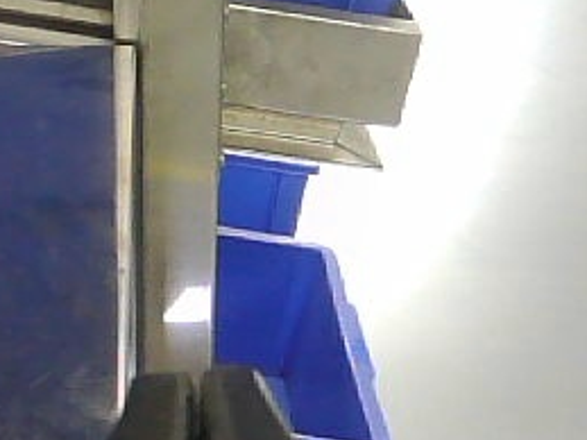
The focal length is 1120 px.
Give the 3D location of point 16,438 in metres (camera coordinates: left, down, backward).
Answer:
(0.086, 0.069, -0.349)

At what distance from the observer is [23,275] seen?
17.02 inches

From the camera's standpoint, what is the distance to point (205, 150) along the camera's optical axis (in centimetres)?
68.3

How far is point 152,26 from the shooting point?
648 mm

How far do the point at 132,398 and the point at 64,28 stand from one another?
1.971 feet

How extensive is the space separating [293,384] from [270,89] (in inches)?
23.01

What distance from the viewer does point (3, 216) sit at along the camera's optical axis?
0.472m

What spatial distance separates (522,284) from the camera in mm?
1939

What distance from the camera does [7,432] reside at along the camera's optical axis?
351mm

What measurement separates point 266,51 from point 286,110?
0.044m

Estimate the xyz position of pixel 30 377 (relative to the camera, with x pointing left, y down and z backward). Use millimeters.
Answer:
(89, 53, -376)

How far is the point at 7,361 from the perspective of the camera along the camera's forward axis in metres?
0.383

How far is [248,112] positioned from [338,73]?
7.1 cm

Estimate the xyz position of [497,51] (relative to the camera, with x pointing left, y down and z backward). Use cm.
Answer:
(-51.4, -43.0, -288.9)

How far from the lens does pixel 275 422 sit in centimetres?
10.4

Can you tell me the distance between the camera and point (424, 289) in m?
1.917

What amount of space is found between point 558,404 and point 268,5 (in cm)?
110.0
